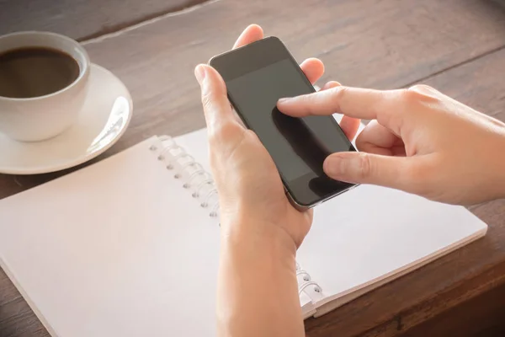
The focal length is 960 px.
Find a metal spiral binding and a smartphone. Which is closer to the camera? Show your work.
Metal spiral binding: pixel (188, 173), depth ≈ 71.9 cm
Smartphone: pixel (277, 128), depth ≈ 65.3 cm
Depths: 65.3 < 71.9
Answer: smartphone
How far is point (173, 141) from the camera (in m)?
0.74
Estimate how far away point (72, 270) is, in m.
0.65
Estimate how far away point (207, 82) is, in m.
0.65
